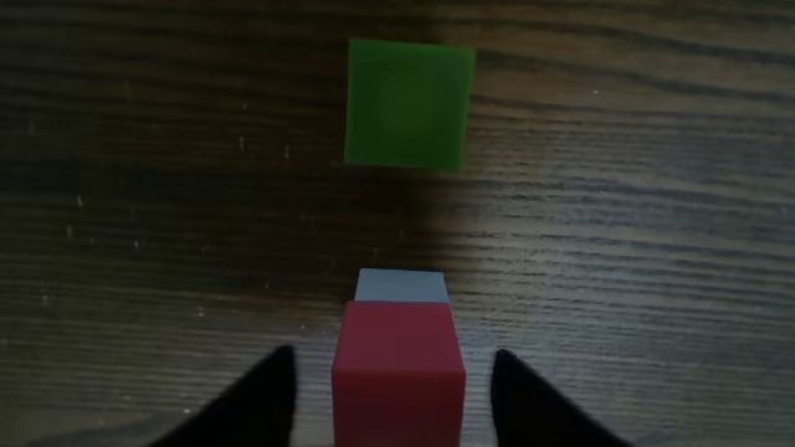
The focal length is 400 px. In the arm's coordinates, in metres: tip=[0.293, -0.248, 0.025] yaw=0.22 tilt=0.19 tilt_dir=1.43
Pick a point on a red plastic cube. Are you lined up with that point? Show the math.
Red plastic cube: at (398, 379)
Going straight down, the gripper lands at: (389, 373)
Offset right in the image ~ 0.001 m
Offset up in the image ~ 0.011 m
Image right, in the arm's axes = (cos(yaw), sin(yaw)) = (cos(0.22), sin(0.22)) = (0.976, 0.218)
Image up, in the arm's axes = (-sin(yaw), cos(yaw)) = (-0.218, 0.976)
Move = offset right * image right + offset up * image up = 0.001 * (0.976, 0.218) + 0.011 * (-0.218, 0.976) = (-0.001, 0.011) m
Goal = tip + move = (0.293, -0.248) + (-0.001, 0.011) = (0.292, -0.237) m
Distance to move = sqrt((-0.001)**2 + 0.011**2) = 0.011 m
Lined up (within 0.02 m)? 0.011 < 0.02, so yes
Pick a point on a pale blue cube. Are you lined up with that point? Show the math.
Pale blue cube: at (401, 287)
Going straight down, the gripper lands at: (389, 373)
Offset right in the image ~ 0.004 m
Offset up in the image ~ 0.012 m
Image right, in the arm's axes = (cos(yaw), sin(yaw)) = (cos(0.22), sin(0.22)) = (0.976, 0.218)
Image up, in the arm's axes = (-sin(yaw), cos(yaw)) = (-0.218, 0.976)
Move = offset right * image right + offset up * image up = 0.004 * (0.976, 0.218) + 0.012 * (-0.218, 0.976) = (0.001, 0.013) m
Goal = tip + move = (0.293, -0.248) + (0.001, 0.013) = (0.294, -0.235) m
Distance to move = sqrt(0.001**2 + 0.013**2) = 0.013 m
Lined up (within 0.02 m)? 0.013 < 0.02, so yes
